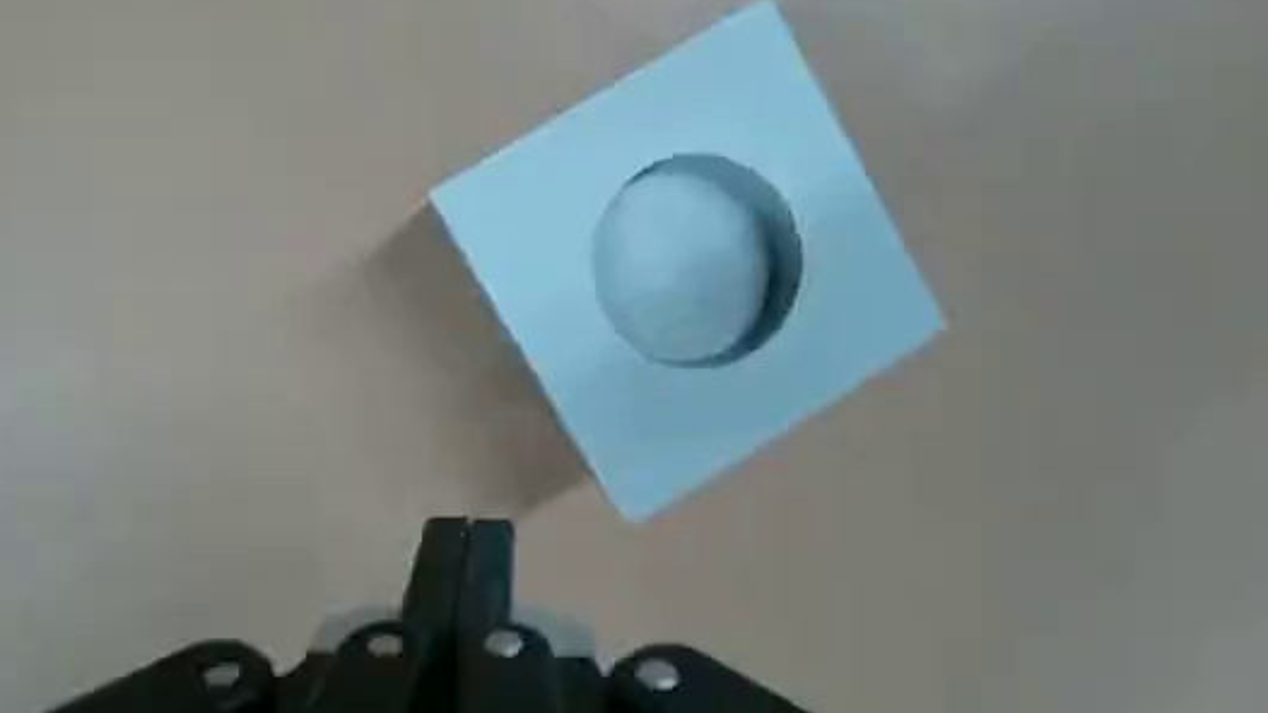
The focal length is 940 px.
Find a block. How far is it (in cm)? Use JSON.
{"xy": [688, 254], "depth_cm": 22.6}
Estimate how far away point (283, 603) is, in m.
0.292
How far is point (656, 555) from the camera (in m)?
0.301
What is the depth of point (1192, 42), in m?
0.306
